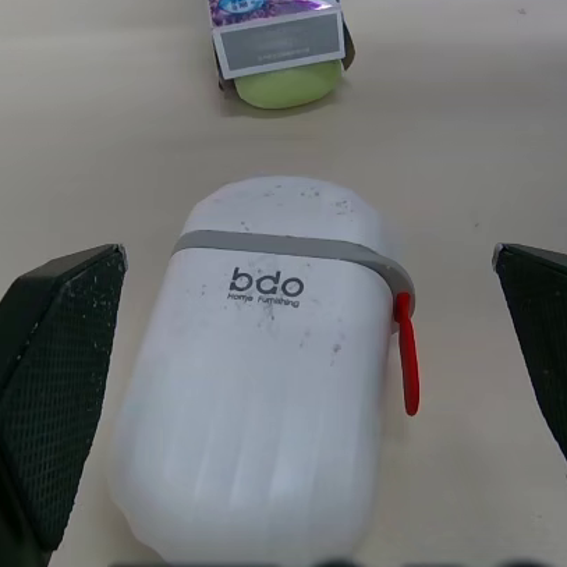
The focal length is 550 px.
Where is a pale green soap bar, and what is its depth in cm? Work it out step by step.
Location: (280, 87)
Edges: (240, 97), (340, 79)
Size in pixels = √((340 − 240)² + (97 − 79)²) = 102 px
Real size ≈ 4.7 cm
Depth = focal length × real size / size in pixels = 550 × 4.7 / 102 = 25.3 cm
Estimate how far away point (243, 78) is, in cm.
24.8
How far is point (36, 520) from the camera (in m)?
0.065
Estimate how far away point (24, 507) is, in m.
0.063
